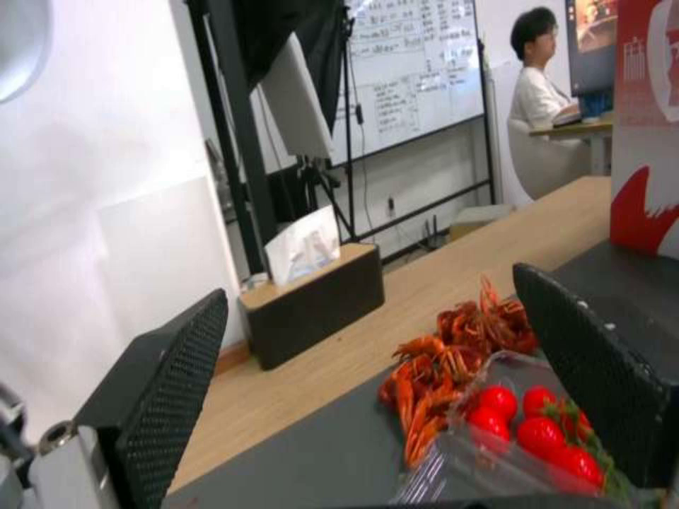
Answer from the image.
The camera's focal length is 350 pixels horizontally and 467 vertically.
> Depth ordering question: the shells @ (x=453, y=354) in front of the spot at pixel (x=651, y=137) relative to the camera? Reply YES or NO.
YES
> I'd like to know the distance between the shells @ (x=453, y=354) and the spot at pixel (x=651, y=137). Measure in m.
0.356 meters
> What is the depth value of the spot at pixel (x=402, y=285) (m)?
0.635 meters
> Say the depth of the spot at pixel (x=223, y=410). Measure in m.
0.460 meters
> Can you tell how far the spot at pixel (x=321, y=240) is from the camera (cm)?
57.9 centimeters
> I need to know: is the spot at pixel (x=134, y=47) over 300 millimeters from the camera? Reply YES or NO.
YES
